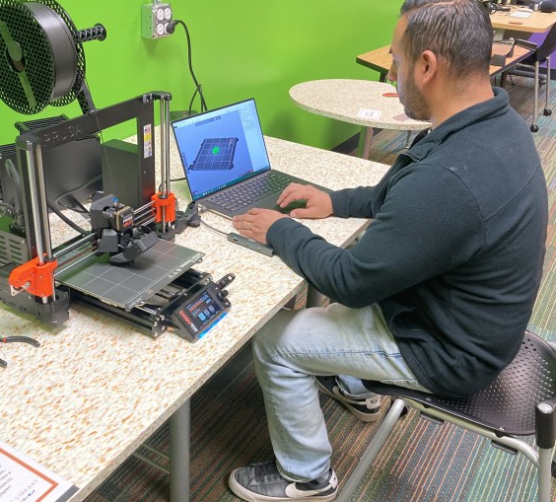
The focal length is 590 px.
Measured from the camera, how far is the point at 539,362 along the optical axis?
4.85 ft

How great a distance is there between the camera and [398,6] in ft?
13.1

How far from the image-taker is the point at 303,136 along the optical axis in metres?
3.23

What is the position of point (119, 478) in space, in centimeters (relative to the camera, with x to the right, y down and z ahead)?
(-45, 65, 170)

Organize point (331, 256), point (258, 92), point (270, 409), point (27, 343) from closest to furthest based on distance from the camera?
1. point (27, 343)
2. point (331, 256)
3. point (270, 409)
4. point (258, 92)

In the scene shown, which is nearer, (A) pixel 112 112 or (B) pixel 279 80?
(A) pixel 112 112

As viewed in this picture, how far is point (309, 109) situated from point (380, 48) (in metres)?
1.43

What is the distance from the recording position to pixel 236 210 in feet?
5.17

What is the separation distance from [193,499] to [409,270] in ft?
3.18

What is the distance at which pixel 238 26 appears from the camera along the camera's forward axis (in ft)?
7.79

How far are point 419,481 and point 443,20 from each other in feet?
4.22

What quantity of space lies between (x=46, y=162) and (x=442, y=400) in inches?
40.9

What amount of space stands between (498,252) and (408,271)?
0.18 m

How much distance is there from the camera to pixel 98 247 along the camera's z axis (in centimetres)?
113

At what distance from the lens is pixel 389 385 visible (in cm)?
138

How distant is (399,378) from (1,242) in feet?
2.91

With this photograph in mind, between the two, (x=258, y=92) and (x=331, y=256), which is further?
(x=258, y=92)

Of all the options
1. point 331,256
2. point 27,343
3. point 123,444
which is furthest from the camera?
point 331,256

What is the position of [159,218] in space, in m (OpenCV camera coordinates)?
(-0.27, -0.07, 1.34)

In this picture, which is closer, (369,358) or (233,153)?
(369,358)

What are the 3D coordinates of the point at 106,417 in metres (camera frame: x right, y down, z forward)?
(-0.27, 0.26, 0.92)

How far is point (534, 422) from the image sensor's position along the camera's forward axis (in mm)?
1250

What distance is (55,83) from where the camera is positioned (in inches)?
39.6
